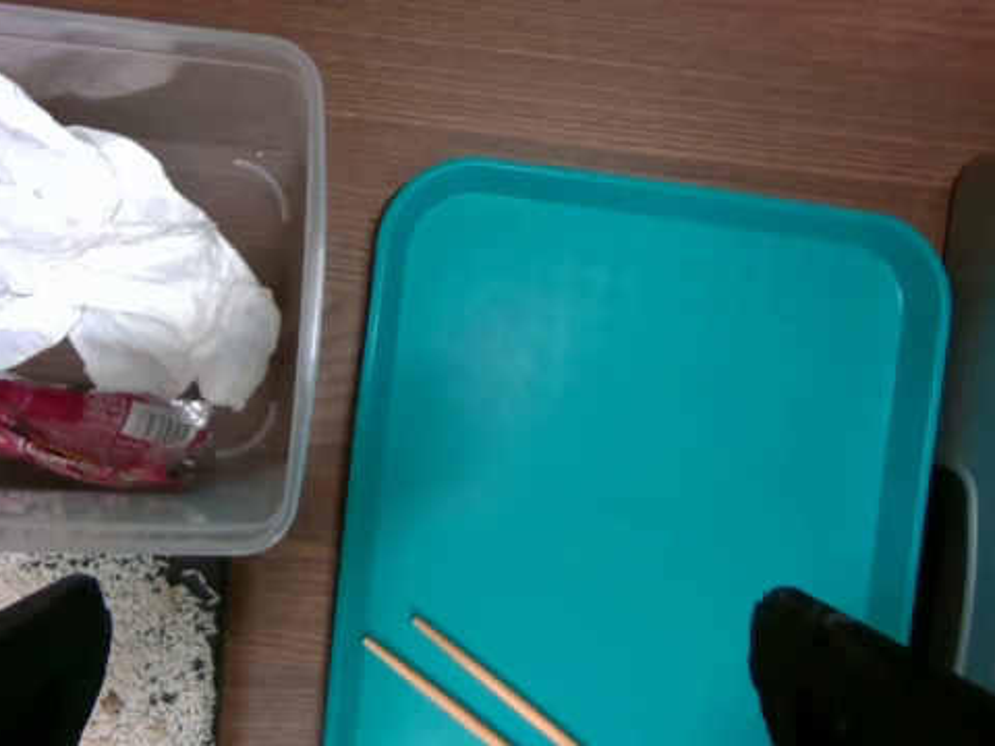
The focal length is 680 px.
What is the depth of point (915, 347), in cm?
35.9
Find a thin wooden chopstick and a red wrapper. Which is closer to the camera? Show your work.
Thin wooden chopstick: at (382, 653), depth ≈ 34.0 cm
Red wrapper: at (110, 438), depth ≈ 30.8 cm
Comparison: 30.8 < 34.0
Closer: red wrapper
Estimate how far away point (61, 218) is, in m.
0.299
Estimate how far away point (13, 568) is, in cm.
32.0
